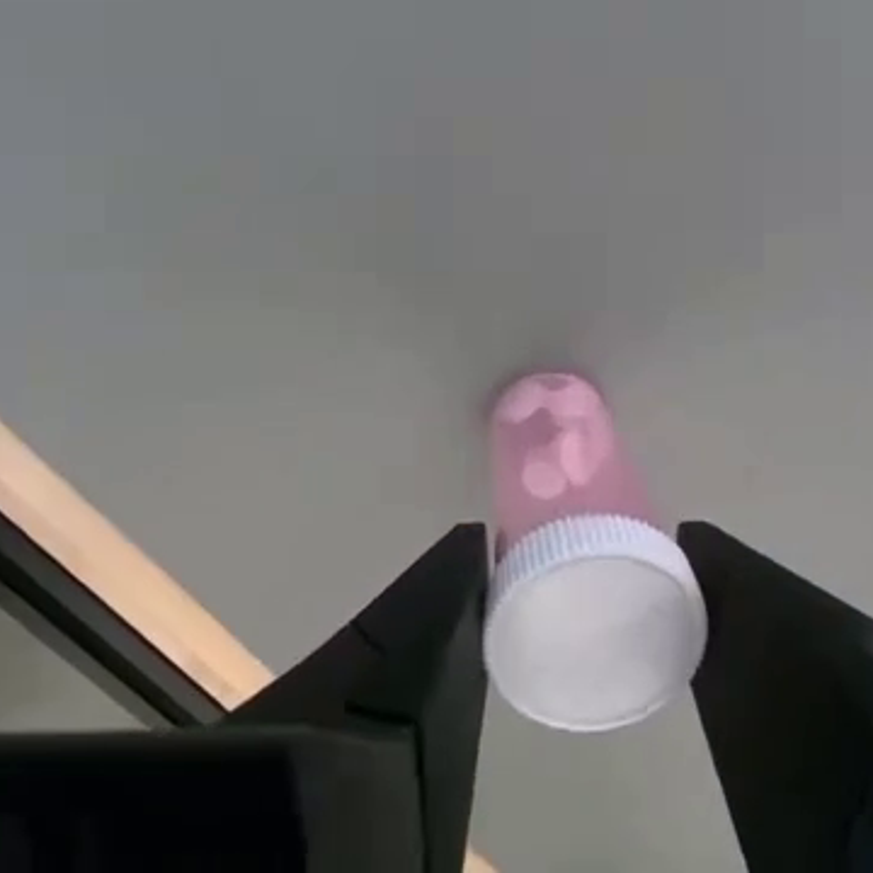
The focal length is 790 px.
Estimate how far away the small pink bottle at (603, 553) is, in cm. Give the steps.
True span ~ 2.1 cm
Edges: (497, 551), (684, 555)
Span in pixels = sqrt((684 - 497)**2 + (555 - 551)**2) = 187 px
Distance = focal length * true span / span in pixels = 790 * 2.1 / 187 = 8.9 cm
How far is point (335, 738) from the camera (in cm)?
4.1
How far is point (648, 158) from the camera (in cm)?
12.4
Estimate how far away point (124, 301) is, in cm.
14.1
